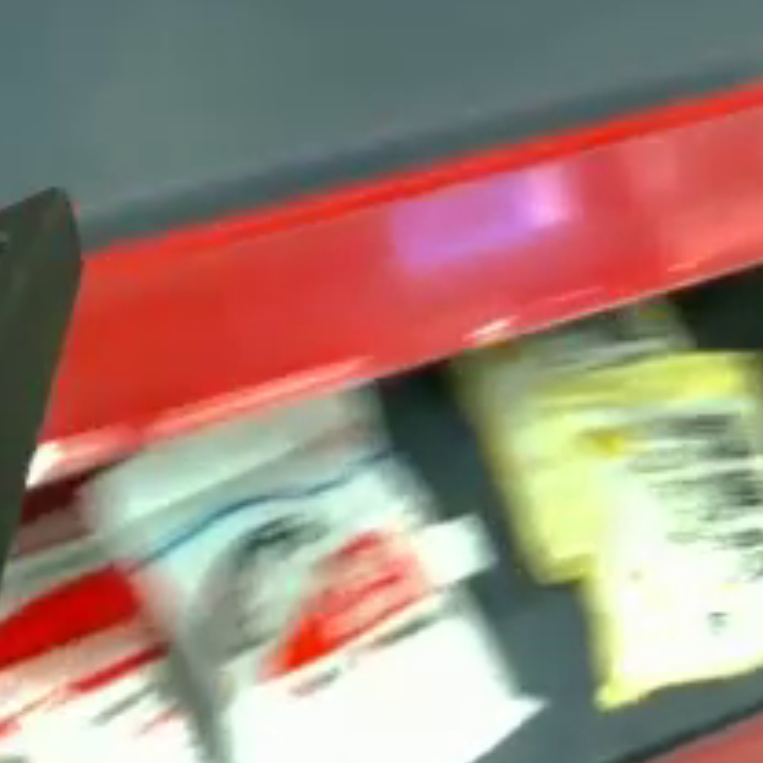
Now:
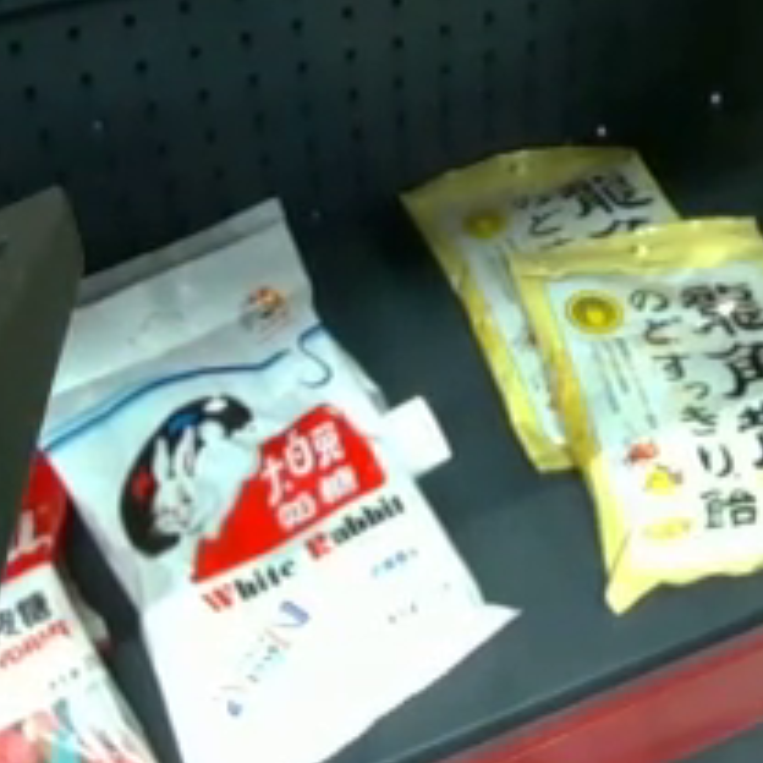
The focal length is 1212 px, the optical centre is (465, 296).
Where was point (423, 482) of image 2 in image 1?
[459, 591]
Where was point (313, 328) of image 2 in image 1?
[364, 457]
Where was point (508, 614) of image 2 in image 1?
[538, 704]
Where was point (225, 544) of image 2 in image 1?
[293, 648]
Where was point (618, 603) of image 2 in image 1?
[616, 703]
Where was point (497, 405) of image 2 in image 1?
[508, 525]
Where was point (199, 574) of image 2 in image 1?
[272, 673]
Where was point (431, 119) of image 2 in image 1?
hidden
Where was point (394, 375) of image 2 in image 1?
[431, 491]
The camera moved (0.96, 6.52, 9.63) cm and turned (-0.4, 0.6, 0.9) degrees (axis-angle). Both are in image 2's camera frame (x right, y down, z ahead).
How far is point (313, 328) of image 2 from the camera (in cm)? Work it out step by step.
Same point in image 1: (364, 457)
Lens distortion: small
Without the rotation = (364, 457) rotated by (0.4, -0.6, -0.9) degrees = (354, 450)
Shift in y = 450 − 328 = 122 px
Pixels from centre = 450 − 296 = 154 px
Depth = (focal length × move down − pixels from centre × move ahead) / shift = (1212 × 6.52 − 154 × 9.63) / 122 = (7902.24 − 1483.02) / 122 = 6419.22 / 122 = 52.6 cm
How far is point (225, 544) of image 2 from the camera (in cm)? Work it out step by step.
Same point in image 1: (293, 648)
Lens distortion: small
Without the rotation = (293, 648) rotated by (0.4, -0.6, -0.9) degrees = (286, 642)
Shift in y = 642 − 544 = 98 px
Pixels from centre = 642 − 296 = 346 px
Depth = (focal length × move down − pixels from centre × move ahead) / shift = (1212 × 6.52 − 346 × 9.63) / 98 = (7902.24 − 3331.98) / 98 = 4570.26 / 98 = 46.6 cm
